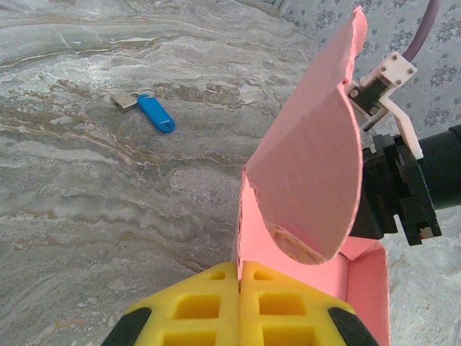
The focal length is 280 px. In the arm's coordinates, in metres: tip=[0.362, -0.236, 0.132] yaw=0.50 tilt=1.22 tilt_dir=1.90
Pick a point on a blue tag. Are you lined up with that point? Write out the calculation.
Blue tag: pixel (148, 104)
Going straight down, the gripper lands at: (238, 279)
Error right in the picture ~ -0.052 m
Error up in the picture ~ 0.201 m
Picture right, in the arm's axes = (cos(yaw), sin(yaw)) = (cos(0.50), sin(0.50)) = (0.878, 0.479)
Picture up, in the arm's axes = (-sin(yaw), cos(yaw)) = (-0.479, 0.878)
Move = error right * picture right + error up * picture up = -0.052 * (0.878, 0.479) + 0.201 * (-0.479, 0.878) = (-0.142, 0.152) m
New position = tip + move = (0.362, -0.236) + (-0.142, 0.152) = (0.220, -0.084) m
Length of the move = sqrt((-0.142)**2 + 0.152**2) = 0.208 m
Lined up (within 0.02 m)? 0.208 >= 0.02, so no
